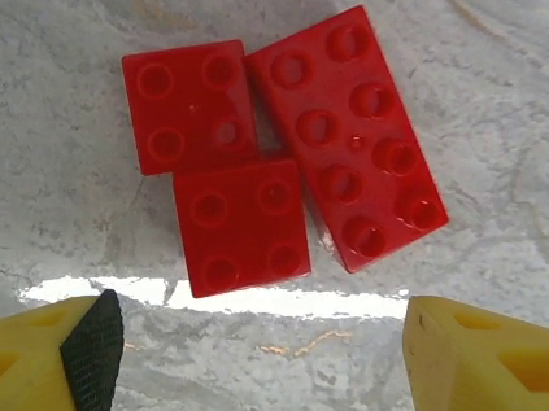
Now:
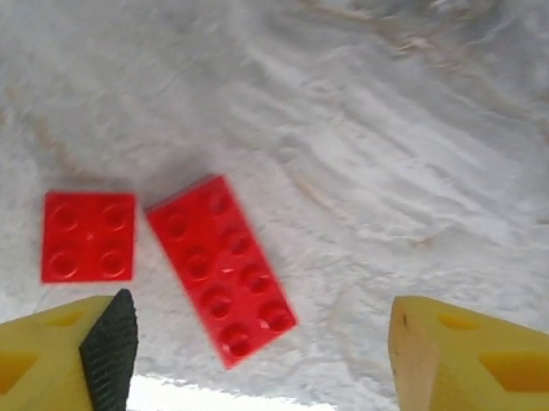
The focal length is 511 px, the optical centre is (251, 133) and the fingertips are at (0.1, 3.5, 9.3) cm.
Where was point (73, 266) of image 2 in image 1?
[176, 143]
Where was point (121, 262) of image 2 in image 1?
[236, 131]
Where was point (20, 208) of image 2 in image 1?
[94, 70]
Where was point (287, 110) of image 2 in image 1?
out of view
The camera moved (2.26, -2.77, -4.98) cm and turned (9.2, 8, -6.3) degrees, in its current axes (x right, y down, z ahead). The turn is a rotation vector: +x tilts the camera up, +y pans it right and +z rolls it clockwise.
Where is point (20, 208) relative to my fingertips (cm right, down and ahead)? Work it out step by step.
Match in image 1: (94, 70)
Lens distortion: small
With the camera's turn undone = (94, 70) rotated by (-9.2, -8, 6.3) degrees = (18, 130)
Parallax in y = 130 - 208 = -78 px
Pixels from centre = 130 - 133 = -3 px
Depth = (focal length × move down - pixels from centre × move ahead) / parallax = (511 × (-2.77) - (-3) × (-4.98)) / (-78) = (-1415.47 - 14.94) / (-78) = -1430.41 / (-78) = 18.3 cm
Right of the camera = (x - centre x) × depth / focal length = (20 - 251) × 18.3 / 511 = -8.3 cm
Down from the camera = (y - centre y) × depth / focal length = (208 - 133) × 18.3 / 511 = 2.7 cm
Offset = (right, down, depth) - fingertips = (-8.3, 2.7, 18.3) - (0.1, 3.5, 9.3) = (-8.4, -0.8, 9.0) cm
Would closing now pinch that exact spot? no
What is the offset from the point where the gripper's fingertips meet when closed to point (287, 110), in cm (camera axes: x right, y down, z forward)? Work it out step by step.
Match in image 1: out of view, so can't triangulate
Depth ≈ 21.2 cm
Right of the camera = (x - centre x) × depth / focal length = (287 - 251) × 21.2 / 511 = 1.5 cm
Down from the camera = (y - centre y) × depth / focal length = (110 - 133) × 21.2 / 511 = -1.0 cm
Offset = (right, down, depth) - fingertips = (1.5, -1.0, 21.2) - (0.1, 3.5, 9.3) = (1.4, -4.5, 11.9) cm
Would closing now pinch that exact spot? no
